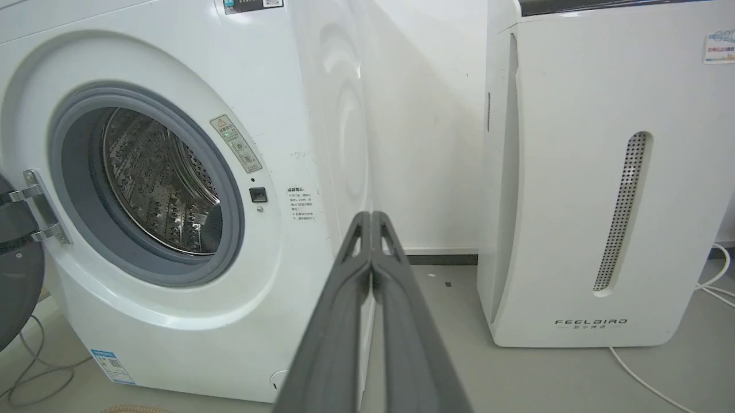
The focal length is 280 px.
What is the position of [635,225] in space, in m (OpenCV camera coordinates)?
(0.469, 0.038, 0.473)

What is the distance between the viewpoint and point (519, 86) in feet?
1.422

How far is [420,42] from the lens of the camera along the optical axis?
73.1 centimetres

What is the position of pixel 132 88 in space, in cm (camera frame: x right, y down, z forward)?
(-31.1, -15.4, 36.7)

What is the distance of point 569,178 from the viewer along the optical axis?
460 mm

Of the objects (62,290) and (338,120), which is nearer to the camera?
(338,120)

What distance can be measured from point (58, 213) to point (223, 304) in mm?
332

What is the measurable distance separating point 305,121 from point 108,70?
284 millimetres

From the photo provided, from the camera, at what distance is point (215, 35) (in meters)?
0.308

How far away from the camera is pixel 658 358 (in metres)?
0.579

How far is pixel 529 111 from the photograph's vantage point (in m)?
0.435

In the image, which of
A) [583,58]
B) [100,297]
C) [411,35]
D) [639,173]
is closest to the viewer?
[583,58]

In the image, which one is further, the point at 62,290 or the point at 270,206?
the point at 62,290

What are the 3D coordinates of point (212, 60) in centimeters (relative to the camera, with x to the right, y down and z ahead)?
(-17.6, -16.4, 31.9)

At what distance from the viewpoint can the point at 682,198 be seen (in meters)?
0.447

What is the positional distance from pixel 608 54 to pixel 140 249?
2.810 feet

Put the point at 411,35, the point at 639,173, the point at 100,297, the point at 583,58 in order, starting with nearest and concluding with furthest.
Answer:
the point at 583,58, the point at 639,173, the point at 100,297, the point at 411,35

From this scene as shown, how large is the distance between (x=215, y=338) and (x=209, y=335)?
11 millimetres

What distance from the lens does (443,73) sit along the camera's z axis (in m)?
0.751

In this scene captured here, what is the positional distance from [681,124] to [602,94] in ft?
0.445

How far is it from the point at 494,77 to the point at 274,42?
40.6cm

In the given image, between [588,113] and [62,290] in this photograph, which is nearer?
[588,113]

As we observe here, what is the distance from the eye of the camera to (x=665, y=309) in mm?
542
